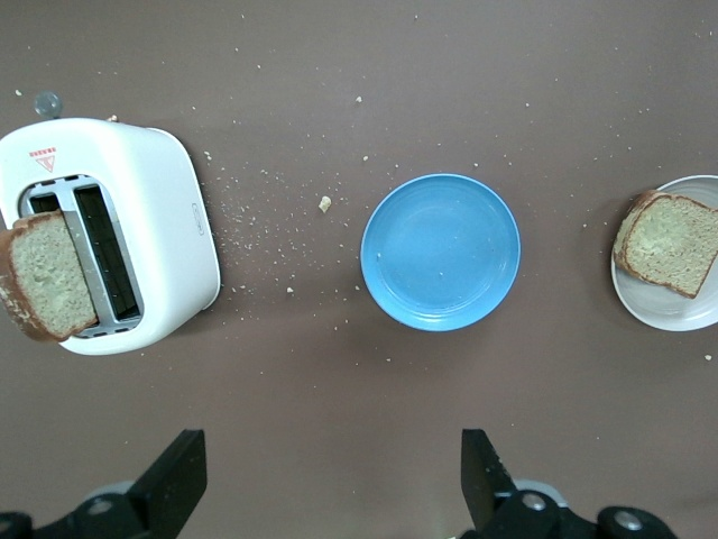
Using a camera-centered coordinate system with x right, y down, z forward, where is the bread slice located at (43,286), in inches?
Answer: (-10.5, 0.4, 14.2)
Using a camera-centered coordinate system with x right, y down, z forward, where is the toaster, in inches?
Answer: (-8.6, -3.3, 15.3)
